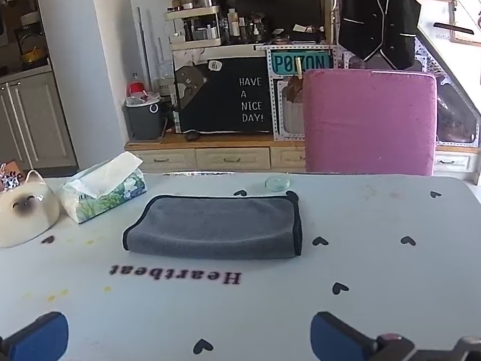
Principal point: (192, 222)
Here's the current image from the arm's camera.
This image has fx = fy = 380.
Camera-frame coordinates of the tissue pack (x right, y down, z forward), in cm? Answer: [-19.3, -6.8, 76.1]
